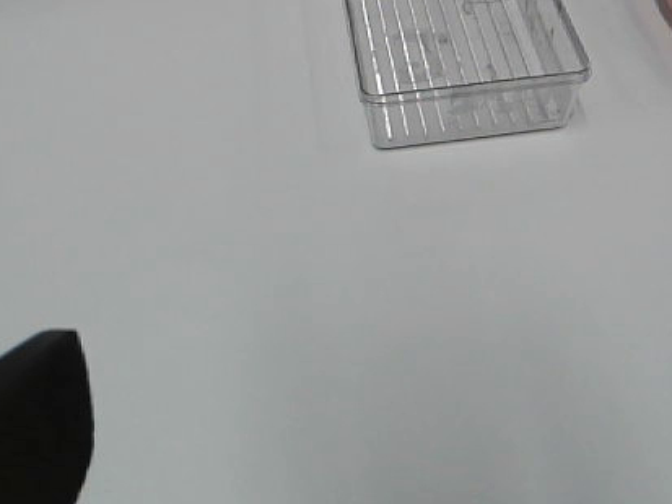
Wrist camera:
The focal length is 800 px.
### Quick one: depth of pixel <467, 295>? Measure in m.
0.417m.

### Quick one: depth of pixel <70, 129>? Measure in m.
0.504m.

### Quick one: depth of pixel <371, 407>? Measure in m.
0.385m.

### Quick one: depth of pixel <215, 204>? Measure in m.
0.462m.

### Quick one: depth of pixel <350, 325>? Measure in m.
0.411m.

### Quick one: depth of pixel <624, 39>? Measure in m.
0.522m.

